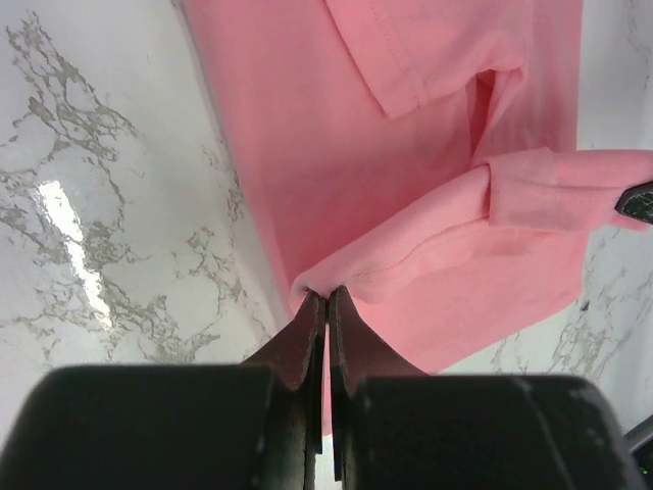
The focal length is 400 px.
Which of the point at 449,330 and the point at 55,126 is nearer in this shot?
the point at 55,126

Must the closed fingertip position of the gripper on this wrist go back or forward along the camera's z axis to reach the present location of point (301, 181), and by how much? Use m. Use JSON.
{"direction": "forward", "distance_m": 0.044}

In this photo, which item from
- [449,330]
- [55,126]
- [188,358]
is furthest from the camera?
[449,330]

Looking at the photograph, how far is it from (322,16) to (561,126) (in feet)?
0.540

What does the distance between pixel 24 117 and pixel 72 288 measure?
69 mm

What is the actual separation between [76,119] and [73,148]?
0.036ft

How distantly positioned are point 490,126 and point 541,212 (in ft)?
0.176

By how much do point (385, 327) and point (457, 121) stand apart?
0.397 feet

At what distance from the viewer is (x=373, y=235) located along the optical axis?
0.156m

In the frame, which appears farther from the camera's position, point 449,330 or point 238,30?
point 449,330

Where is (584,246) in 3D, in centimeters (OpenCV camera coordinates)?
(17.8, 0.0, 28.0)

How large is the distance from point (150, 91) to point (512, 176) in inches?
6.30

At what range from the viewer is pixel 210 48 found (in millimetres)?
161

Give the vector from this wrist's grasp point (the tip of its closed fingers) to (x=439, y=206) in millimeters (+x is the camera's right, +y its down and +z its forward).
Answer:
(47, -35, 21)

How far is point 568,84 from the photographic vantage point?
24.2 centimetres

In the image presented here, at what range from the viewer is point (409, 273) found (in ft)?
0.561

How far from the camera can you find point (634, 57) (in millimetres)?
270

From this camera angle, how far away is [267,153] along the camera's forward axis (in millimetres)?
183

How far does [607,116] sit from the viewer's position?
10.93 inches

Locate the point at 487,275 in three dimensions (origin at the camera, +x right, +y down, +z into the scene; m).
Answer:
(0.097, 0.018, 0.250)

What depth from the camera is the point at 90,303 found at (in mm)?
173

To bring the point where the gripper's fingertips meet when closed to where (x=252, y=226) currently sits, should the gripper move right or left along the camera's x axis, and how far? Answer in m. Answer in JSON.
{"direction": "left", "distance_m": 0.037}

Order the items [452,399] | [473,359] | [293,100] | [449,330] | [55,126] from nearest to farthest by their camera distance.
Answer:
[452,399] < [55,126] < [293,100] < [449,330] < [473,359]

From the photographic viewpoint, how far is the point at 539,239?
24.5 cm

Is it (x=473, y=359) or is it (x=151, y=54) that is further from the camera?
(x=473, y=359)

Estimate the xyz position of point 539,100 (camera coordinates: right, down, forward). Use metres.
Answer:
(0.121, -0.086, 0.232)

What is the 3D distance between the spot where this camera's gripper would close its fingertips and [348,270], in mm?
13
